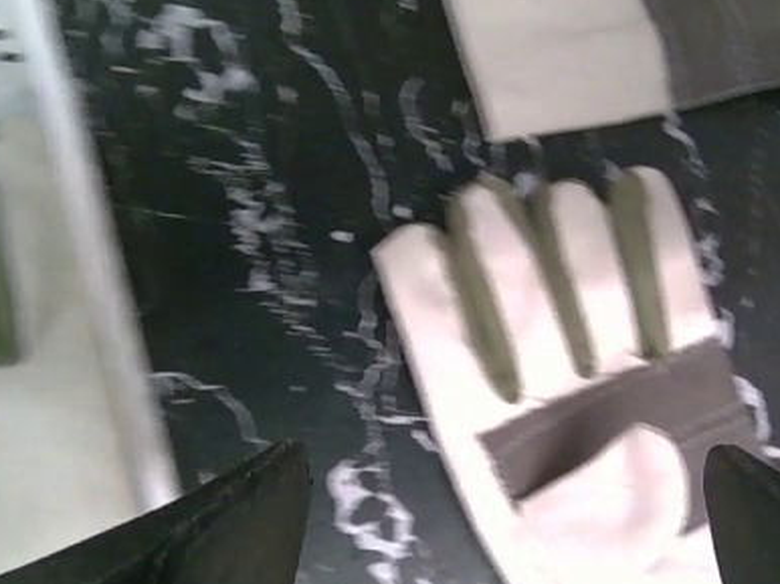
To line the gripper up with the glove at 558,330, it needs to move 20 millimetres right.
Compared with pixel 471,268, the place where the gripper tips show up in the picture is lower.
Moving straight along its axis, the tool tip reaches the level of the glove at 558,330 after 140 millimetres.
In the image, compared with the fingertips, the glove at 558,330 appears higher.
